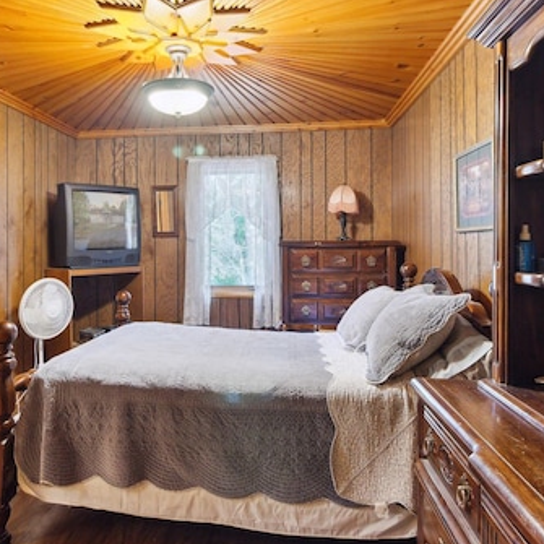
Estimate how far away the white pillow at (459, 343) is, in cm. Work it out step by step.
Edge pixels: (467, 320), (422, 375)
Real span ≈ 28.2 cm
Span in pixels = √((467 - 422)² + (375 - 320)²) = 71 px
Focal length ≈ 460 px
Distance = focal length · real span / span in pixels = 460 · 28.2 / 71 = 182.7 cm
